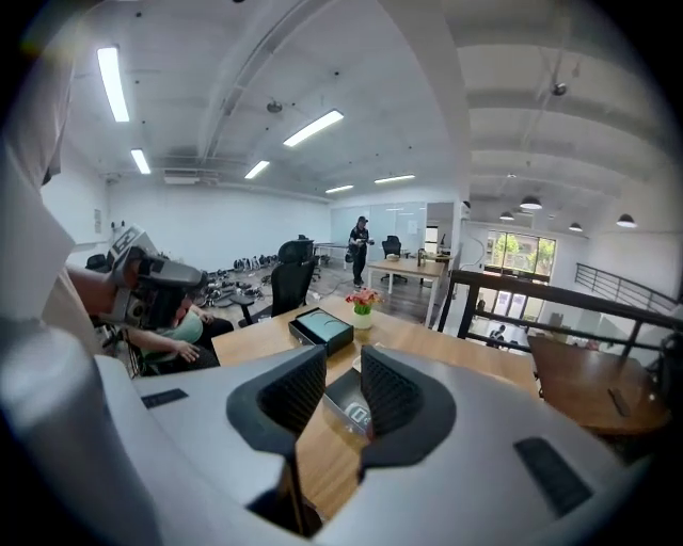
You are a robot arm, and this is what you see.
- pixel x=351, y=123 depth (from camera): 2760 mm
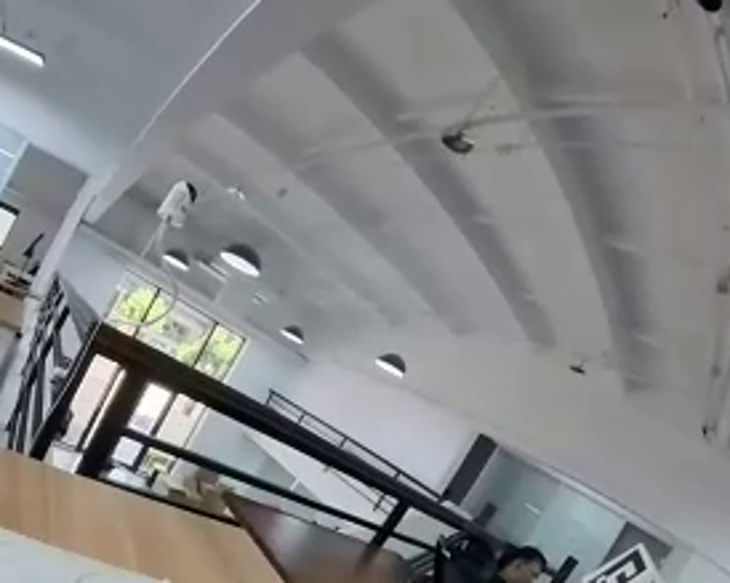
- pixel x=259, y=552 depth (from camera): 741 mm
